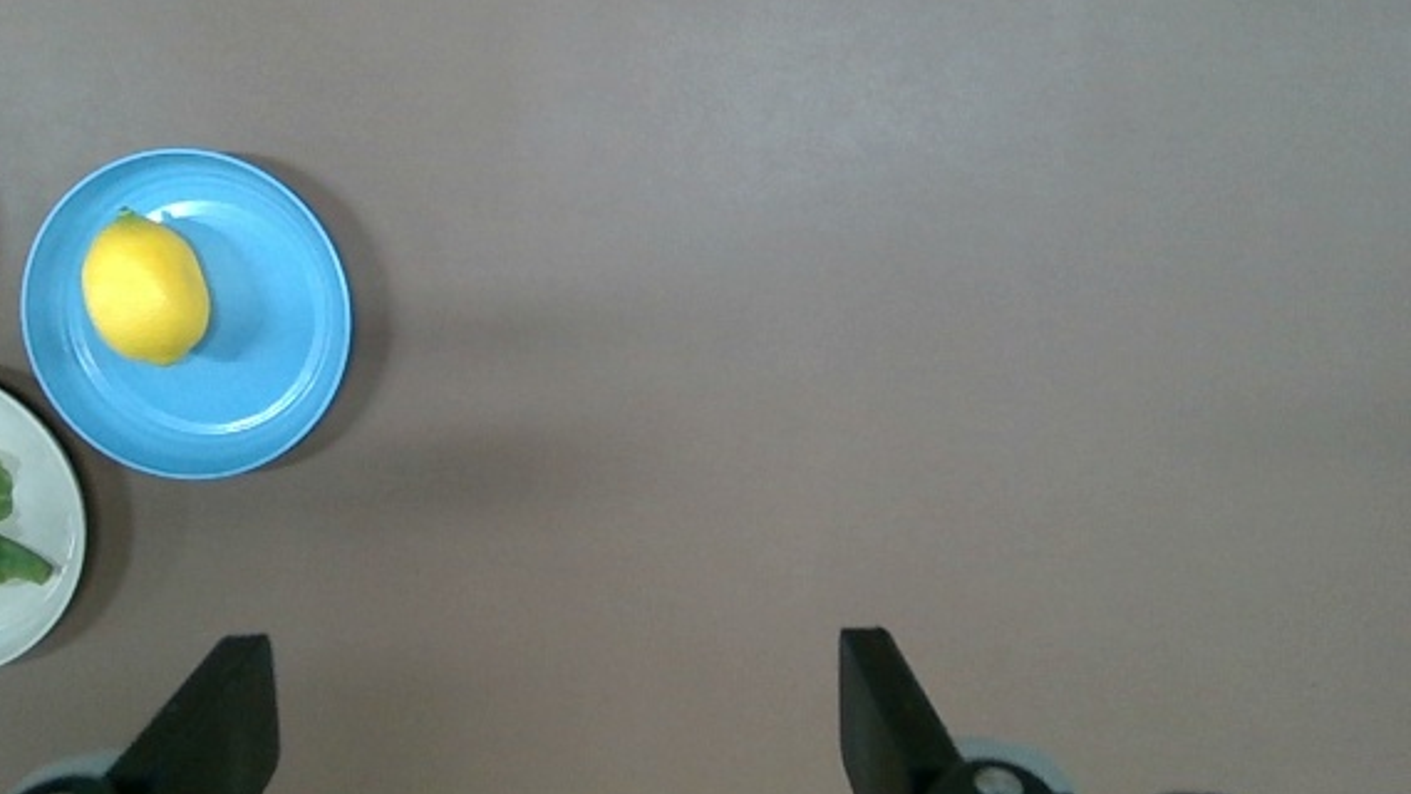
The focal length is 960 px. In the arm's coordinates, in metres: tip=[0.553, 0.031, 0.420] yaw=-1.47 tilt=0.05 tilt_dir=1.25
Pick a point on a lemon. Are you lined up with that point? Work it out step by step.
Lemon: pixel (150, 294)
Going straight down, the gripper lands at: (629, 324)
Gap right in the image: about -0.263 m
Gap up in the image: about 0.029 m
Image right, in the arm's axes = (cos(yaw), sin(yaw)) = (cos(-1.47), sin(-1.47)) = (0.101, -0.995)
Image up, in the arm's axes = (-sin(yaw), cos(yaw)) = (0.995, 0.101)
Move = gap right * image right + gap up * image up = -0.263 * (0.101, -0.995) + 0.029 * (0.995, 0.101) = (0.002, 0.265) m
Goal = tip + move = (0.553, 0.031) + (0.002, 0.265) = (0.555, 0.296) m
Distance to move = sqrt(0.002^2 + 0.265^2) = 0.265 m
Lined up (within 0.02 m)? 0.265 >= 0.02, so no
